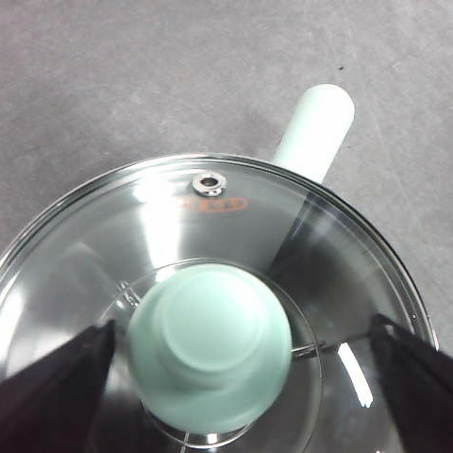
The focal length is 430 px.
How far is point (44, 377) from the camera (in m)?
0.089
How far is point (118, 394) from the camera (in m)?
0.152
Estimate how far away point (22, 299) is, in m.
0.148
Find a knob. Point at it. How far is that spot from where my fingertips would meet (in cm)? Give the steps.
Where the fingertips would meet: pixel (246, 329), depth ≈ 12.3 cm
Knob: pixel (209, 345), depth ≈ 10.9 cm
Forward = object depth − fingertip depth = 10.9 − 12.3 = -1.4 cm
Right of the fingertips ≈ -0.9 cm
Down from the fingertips ≈ 0.1 cm
Total distance = √(forward² + right² + down²) = √((-1.4)² + (-0.9)² + 0.1²) = 1.7 cm
